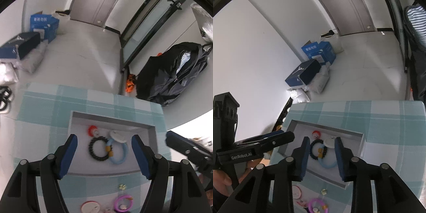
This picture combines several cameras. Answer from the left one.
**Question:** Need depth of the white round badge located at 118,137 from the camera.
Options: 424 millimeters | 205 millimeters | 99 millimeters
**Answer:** 205 millimeters

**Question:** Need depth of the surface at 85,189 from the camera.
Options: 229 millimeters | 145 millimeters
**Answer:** 145 millimeters

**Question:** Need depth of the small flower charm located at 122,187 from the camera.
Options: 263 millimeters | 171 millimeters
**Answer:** 171 millimeters

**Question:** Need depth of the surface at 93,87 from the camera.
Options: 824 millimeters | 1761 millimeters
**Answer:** 824 millimeters

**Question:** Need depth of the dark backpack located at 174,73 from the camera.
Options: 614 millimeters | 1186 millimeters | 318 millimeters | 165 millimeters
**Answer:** 318 millimeters

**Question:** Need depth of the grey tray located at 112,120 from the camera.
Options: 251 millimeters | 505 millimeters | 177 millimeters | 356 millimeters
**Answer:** 177 millimeters

